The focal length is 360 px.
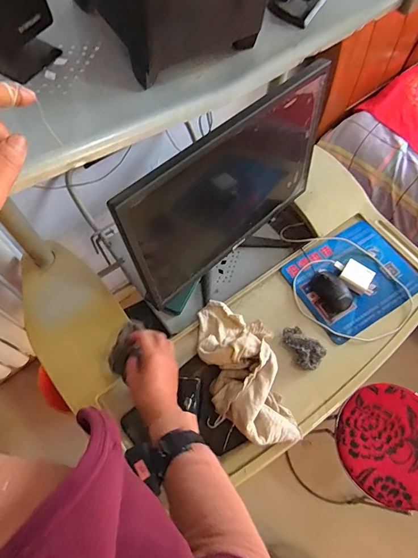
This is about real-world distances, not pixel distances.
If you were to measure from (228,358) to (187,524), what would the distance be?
29.6cm

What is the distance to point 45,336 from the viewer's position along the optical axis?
695 millimetres

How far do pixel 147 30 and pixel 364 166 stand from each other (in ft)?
3.187

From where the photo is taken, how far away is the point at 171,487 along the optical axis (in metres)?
0.443

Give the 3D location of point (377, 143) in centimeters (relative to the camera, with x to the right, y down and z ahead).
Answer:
(53.1, -42.6, 113.5)

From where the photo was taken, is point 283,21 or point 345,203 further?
point 345,203

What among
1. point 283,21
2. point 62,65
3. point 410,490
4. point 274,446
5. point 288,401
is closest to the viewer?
point 62,65

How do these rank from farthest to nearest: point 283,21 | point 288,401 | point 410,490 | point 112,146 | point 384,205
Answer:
point 384,205
point 410,490
point 288,401
point 283,21
point 112,146

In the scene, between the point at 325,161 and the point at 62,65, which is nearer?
the point at 62,65

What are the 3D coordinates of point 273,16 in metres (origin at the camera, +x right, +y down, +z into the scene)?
(0.082, -0.332, 0.458)

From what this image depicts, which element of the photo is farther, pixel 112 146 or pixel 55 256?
pixel 55 256

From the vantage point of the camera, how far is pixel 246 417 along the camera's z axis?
24.31 inches

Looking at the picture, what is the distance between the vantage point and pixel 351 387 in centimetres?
70.2

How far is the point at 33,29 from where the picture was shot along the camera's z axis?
35.8 centimetres

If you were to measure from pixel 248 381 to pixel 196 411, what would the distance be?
0.111 meters

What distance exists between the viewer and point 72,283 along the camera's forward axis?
0.721 meters

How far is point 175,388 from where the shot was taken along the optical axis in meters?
0.575

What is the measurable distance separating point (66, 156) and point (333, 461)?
1.225 m

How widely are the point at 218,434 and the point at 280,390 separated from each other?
0.154 meters

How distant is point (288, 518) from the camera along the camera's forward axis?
112.2 cm

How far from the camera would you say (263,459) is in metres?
0.648

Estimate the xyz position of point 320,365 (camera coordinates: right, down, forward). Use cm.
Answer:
(22.6, 17.4, 73.0)

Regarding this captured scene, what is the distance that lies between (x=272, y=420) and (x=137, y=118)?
1.736ft
